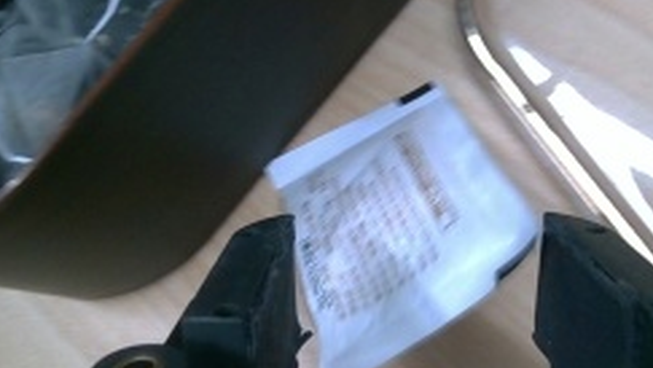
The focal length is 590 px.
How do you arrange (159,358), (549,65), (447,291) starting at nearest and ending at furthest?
(159,358) → (447,291) → (549,65)

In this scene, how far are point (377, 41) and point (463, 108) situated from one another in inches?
1.21

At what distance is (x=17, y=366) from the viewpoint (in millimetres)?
160

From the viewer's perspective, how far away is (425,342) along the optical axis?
134 mm

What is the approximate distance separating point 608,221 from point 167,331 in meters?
0.112

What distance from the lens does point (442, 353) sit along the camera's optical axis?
132 millimetres

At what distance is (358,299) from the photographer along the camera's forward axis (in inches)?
5.01

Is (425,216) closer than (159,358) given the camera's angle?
No

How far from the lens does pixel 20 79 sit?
0.105 metres

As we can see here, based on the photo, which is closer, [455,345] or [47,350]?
[455,345]

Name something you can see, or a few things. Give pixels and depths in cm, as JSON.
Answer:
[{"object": "white sachet", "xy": [404, 224], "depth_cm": 13.1}]

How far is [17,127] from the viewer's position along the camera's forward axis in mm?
106

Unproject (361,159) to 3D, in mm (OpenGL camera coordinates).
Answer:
(9, 6, -140)

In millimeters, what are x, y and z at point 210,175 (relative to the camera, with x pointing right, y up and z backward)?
(-26, 2, -136)

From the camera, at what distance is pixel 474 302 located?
123 millimetres

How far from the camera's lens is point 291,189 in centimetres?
14.2
